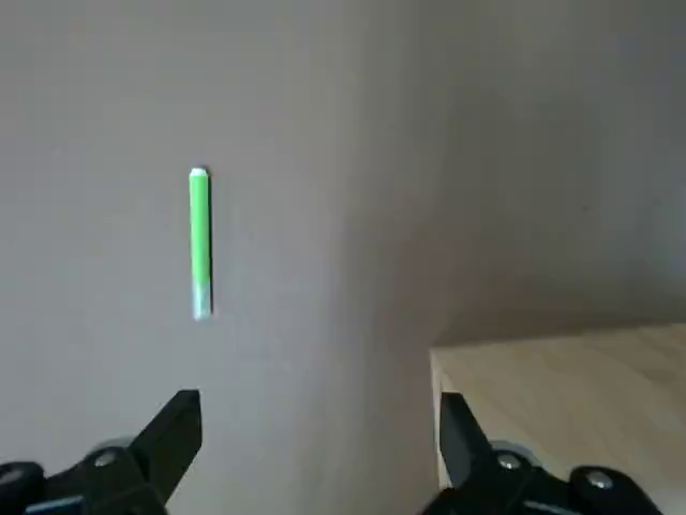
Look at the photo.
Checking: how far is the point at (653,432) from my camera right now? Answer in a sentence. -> Seen from the camera, the point at (653,432) lies at a depth of 9 in.
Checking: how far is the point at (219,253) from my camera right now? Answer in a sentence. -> Seen from the camera, the point at (219,253) lies at a depth of 14 in.
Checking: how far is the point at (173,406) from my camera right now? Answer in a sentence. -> Seen from the camera, the point at (173,406) lies at a depth of 5 in.
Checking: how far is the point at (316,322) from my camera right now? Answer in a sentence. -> Seen from the camera, the point at (316,322) lies at a depth of 15 in.
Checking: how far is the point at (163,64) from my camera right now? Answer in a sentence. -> Seen from the camera, the point at (163,64) lies at a depth of 14 in.
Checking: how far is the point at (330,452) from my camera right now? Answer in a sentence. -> Seen from the camera, the point at (330,452) lies at a depth of 15 in.
